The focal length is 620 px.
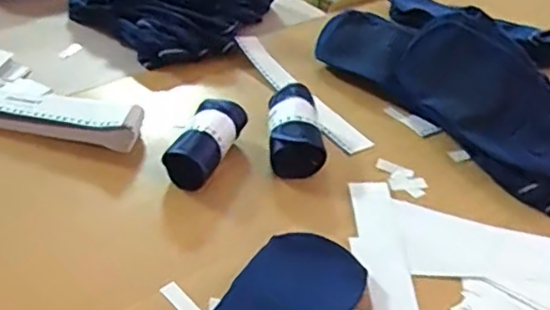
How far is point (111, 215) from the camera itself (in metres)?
0.51

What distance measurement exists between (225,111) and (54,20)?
0.32m

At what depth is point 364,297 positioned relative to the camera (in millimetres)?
465

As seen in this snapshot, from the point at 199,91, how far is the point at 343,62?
166mm

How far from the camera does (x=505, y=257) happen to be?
51.8 centimetres

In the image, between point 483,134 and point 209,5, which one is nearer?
point 483,134

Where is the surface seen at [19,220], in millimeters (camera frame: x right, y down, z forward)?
(-211, 54, 491)

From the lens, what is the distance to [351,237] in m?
0.51

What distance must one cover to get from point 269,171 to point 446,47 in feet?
0.73

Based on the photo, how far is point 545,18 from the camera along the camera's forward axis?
2.894 ft

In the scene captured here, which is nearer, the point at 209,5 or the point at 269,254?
the point at 269,254

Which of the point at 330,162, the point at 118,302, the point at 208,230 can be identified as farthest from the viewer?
the point at 330,162

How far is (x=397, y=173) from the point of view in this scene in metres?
0.59

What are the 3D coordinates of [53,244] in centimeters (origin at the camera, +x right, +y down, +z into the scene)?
(-17.8, 7.2, 48.0)

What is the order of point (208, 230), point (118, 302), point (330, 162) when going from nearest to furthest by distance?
point (118, 302), point (208, 230), point (330, 162)

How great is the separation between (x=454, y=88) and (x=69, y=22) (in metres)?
0.46

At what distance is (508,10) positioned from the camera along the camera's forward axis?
35.15 inches

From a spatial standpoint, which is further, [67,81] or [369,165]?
[67,81]

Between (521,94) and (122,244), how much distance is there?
38.5 cm

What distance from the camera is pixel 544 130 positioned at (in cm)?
58.2

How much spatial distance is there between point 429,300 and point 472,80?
0.784 feet

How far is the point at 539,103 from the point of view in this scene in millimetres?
589

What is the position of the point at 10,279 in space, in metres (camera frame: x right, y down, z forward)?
(-0.201, 0.095, 0.451)
